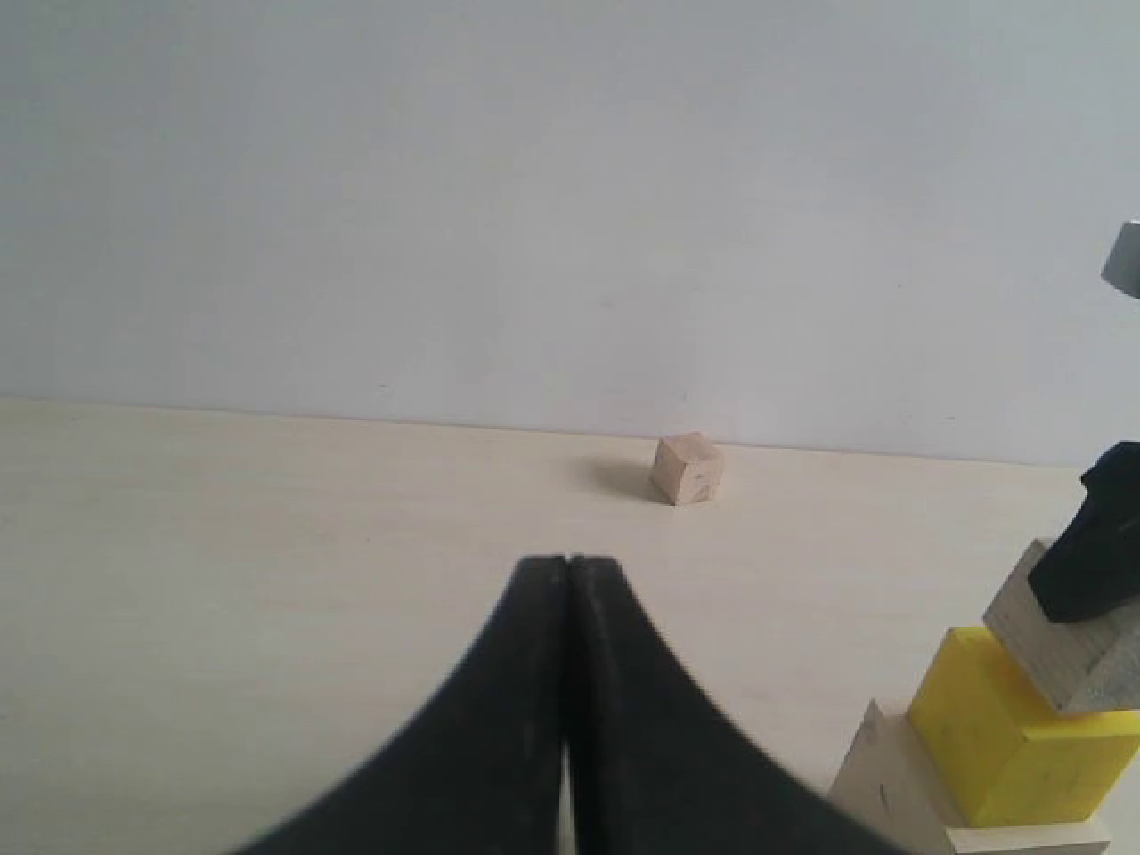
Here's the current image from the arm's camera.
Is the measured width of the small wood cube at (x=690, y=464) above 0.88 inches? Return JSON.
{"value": true}
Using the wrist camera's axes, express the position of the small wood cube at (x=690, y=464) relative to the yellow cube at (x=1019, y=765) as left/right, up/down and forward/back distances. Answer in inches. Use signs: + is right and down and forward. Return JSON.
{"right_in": -3.5, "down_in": -3.7, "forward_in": 12.3}
